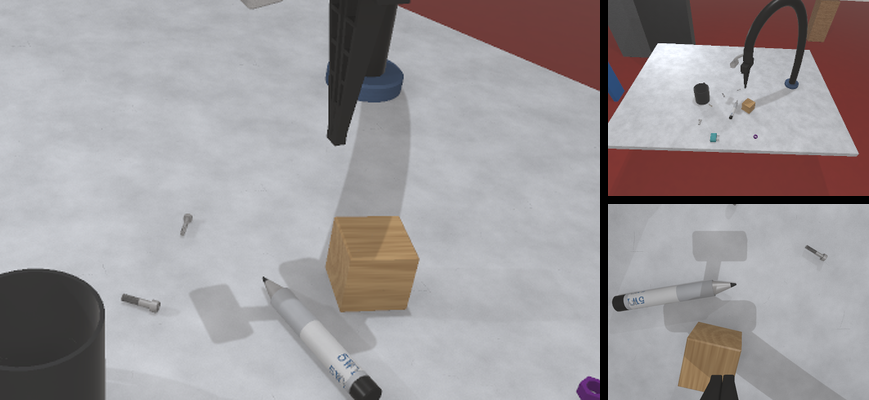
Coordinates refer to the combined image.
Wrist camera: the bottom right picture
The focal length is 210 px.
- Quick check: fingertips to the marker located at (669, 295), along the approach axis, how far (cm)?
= 11.5
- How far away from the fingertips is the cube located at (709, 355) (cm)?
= 8.4
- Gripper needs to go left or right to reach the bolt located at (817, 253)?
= right
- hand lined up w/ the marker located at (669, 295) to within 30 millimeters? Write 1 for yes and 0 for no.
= 0
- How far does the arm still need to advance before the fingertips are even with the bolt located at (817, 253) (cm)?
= 12.4
